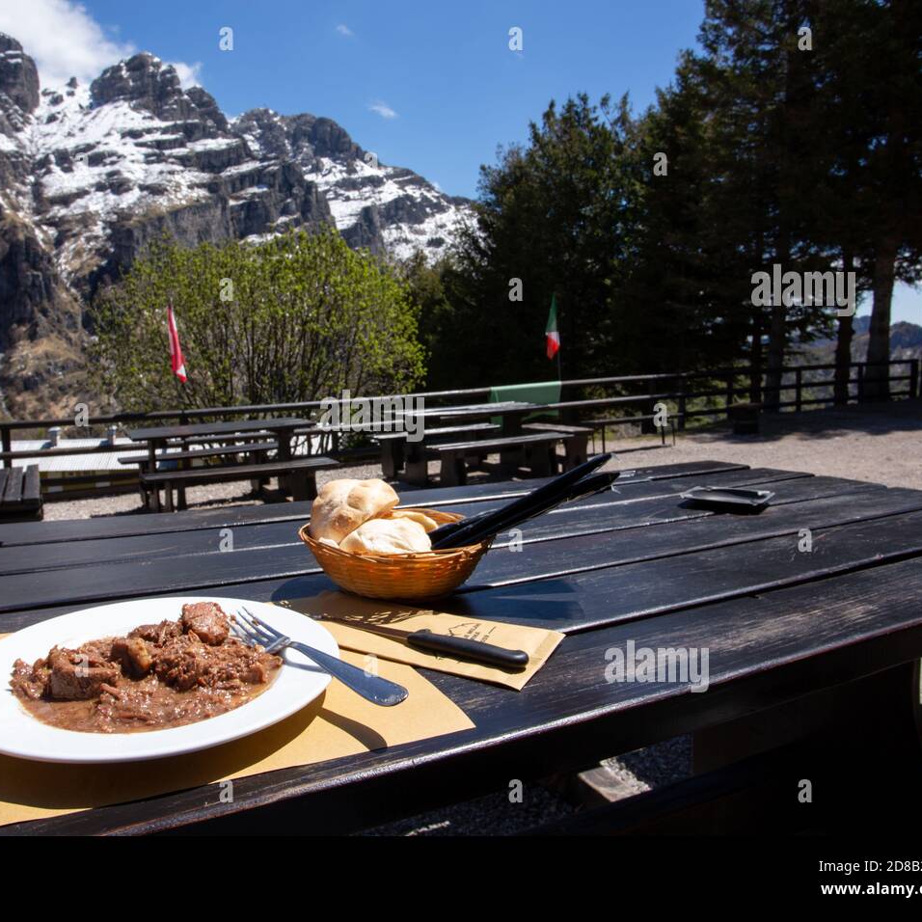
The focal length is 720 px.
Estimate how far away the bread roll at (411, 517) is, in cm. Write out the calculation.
Endpoints: (394, 510), (436, 528)
Physical span ≈ 9.6 cm
Span in the image = √((436 - 394)² + (528 - 510)²) = 46 px
Distance from the camera = focal length · physical span / span in the image = 720 · 9.6 / 46 = 150.3 cm
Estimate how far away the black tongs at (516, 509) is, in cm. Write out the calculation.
Endpoints: (432, 549), (603, 472)
Physical span ≈ 32.6 cm
Span in the image = √((603 - 432)² + (549 - 472)²) = 188 px
Distance from the camera = focal length · physical span / span in the image = 720 · 32.6 / 188 = 124.9 cm
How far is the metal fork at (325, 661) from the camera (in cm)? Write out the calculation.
Endpoints: (230, 617), (402, 702)
Physical span ≈ 25.8 cm
Span in the image = √((402 - 230)² + (702 - 617)²) = 192 px
Distance from the camera = focal length · physical span / span in the image = 720 · 25.8 / 192 = 96.8 cm
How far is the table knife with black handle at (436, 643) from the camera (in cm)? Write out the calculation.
Endpoints: (319, 618), (527, 664)
Physical span ≈ 33.0 cm
Span in the image = √((527 - 319)² + (664 - 618)²) = 213 px
Distance from the camera = focal length · physical span / span in the image = 720 · 33.0 / 213 = 111.5 cm
